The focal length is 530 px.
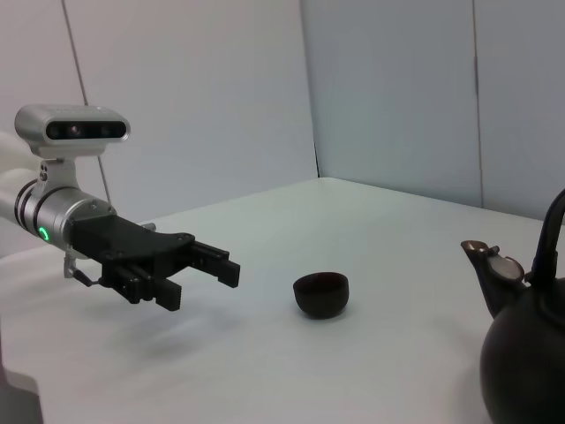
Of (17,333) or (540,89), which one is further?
(540,89)

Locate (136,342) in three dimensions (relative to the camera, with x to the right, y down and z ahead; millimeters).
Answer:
(-137, 117, 486)

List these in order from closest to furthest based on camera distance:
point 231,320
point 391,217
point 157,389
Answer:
point 157,389 → point 231,320 → point 391,217

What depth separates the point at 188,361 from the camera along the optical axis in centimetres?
44.0

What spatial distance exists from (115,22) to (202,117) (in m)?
0.198

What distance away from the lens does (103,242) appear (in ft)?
1.478

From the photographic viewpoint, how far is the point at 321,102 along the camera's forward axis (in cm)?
100.3

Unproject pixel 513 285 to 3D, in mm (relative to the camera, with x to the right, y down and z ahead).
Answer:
(132, 42, 316)

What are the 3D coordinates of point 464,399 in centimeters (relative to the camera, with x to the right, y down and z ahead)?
(11.5, 12.2, 35.2)

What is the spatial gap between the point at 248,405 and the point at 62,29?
648mm

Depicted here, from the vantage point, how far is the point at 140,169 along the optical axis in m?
0.883

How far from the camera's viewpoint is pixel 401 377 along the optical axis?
15.10 inches

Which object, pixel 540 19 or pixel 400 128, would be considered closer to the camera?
pixel 540 19

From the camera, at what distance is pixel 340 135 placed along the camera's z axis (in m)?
0.980

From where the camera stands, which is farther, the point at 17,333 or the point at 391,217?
the point at 391,217

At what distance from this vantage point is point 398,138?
850 mm

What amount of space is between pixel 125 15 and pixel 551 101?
61.1 cm

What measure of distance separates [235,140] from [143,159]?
16.8cm

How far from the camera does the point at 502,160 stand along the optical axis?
0.695m

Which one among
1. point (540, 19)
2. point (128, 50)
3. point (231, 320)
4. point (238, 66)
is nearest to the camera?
point (231, 320)

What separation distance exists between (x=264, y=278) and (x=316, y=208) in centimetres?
27.6

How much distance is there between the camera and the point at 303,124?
1.026m

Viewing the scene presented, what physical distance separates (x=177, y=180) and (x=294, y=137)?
0.243 meters
